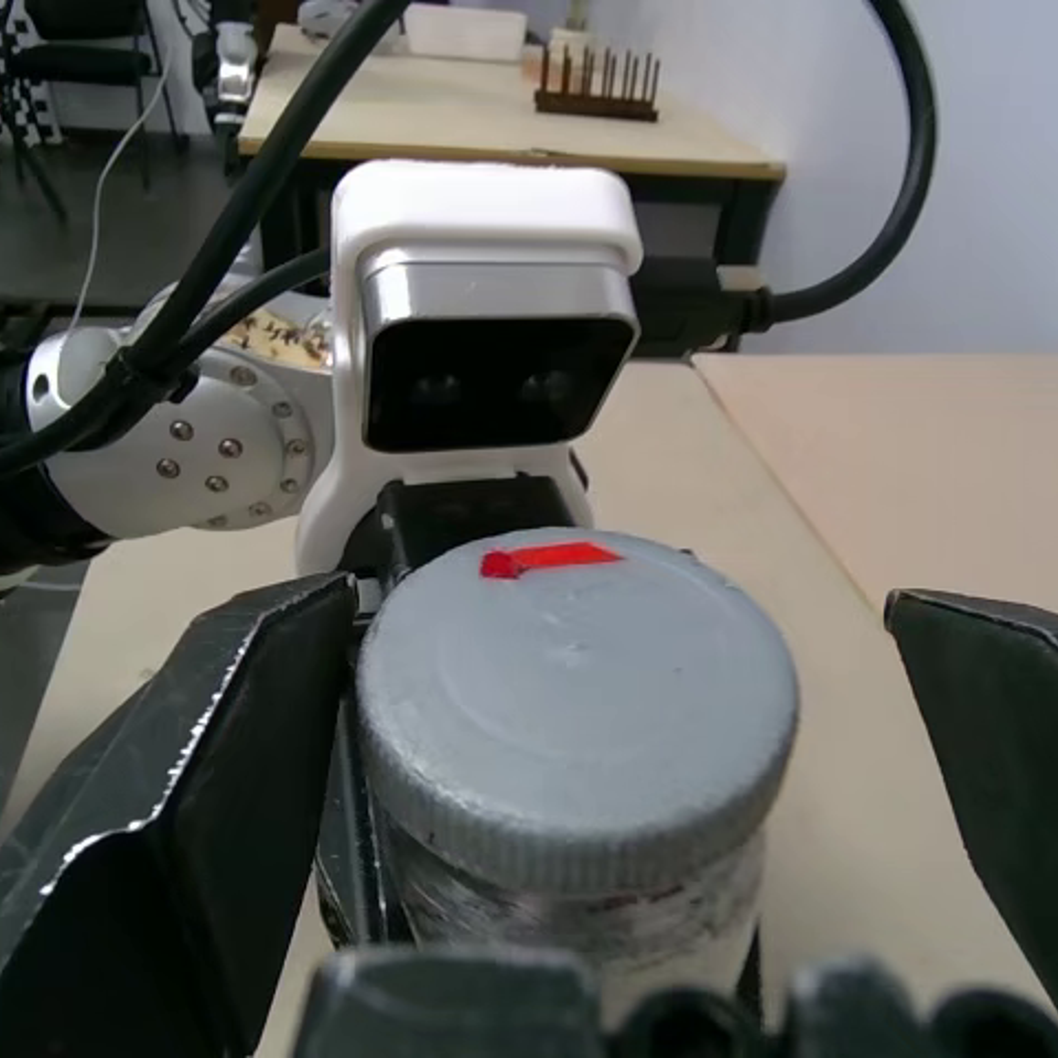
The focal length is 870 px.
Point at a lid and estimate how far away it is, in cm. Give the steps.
Pixel: (578, 726)
Endpoints: (362, 710), (796, 710)
Size in pixels = 796 - 362 = 434 px
Physical size: about 4.3 cm
Depth = focal length * physical size / size in pixels = 870 * 4.3 / 434 = 8.6 cm
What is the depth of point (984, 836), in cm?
8.3
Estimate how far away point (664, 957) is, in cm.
8.0
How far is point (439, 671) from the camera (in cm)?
8.7
